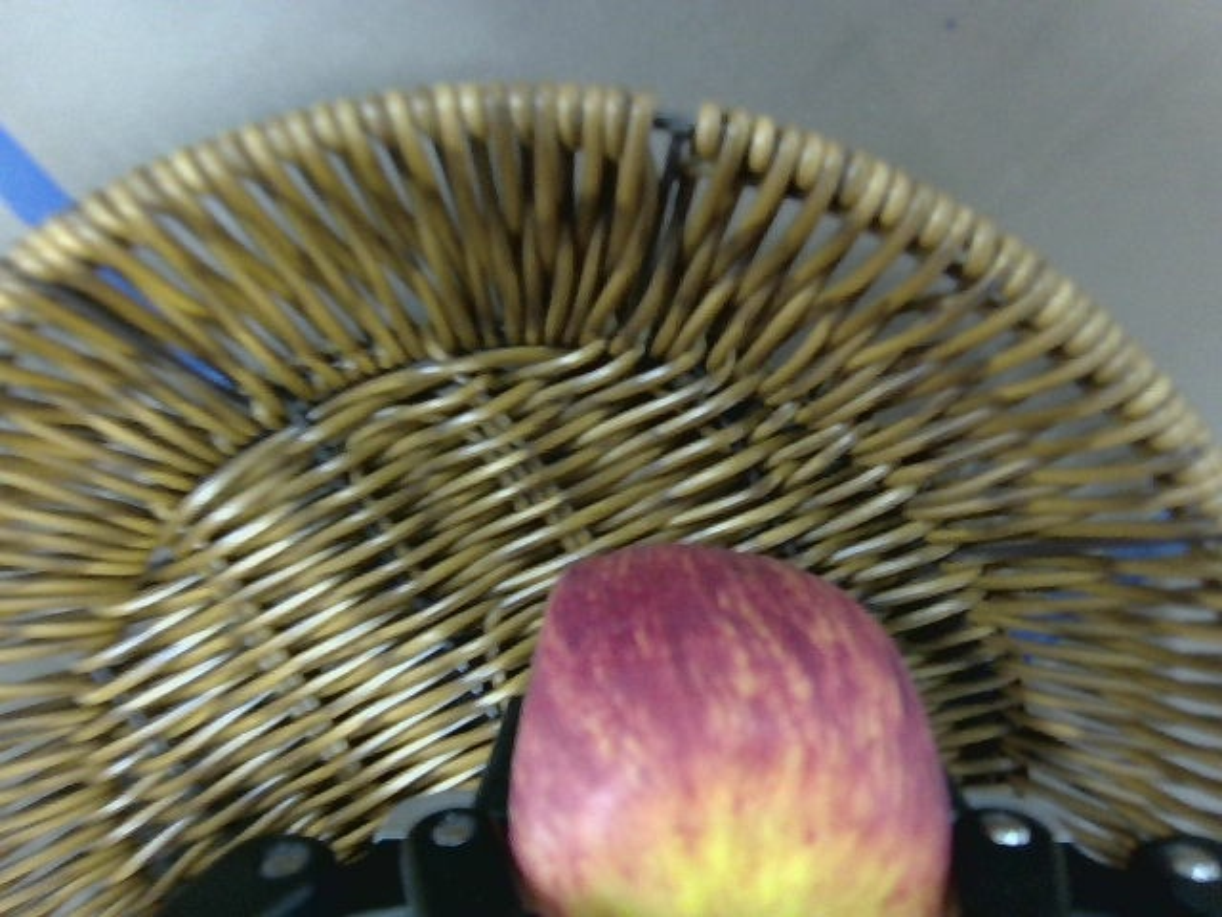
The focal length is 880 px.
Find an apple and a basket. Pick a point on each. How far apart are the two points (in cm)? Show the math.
Apple: pixel (728, 753), depth ≈ 11.3 cm
Basket: pixel (371, 362), depth ≈ 17.8 cm
Difference across the image ≈ 8.6 cm
Depth difference = 17.8 - 11.3 = 6.5 cm
Total distance = sqrt(difference across the image^2 + depth difference^2) = sqrt(8.6^2 + 6.5^2) = 10.8 cm
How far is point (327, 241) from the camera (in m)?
0.16
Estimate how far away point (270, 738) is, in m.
0.19
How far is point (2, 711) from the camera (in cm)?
17.6
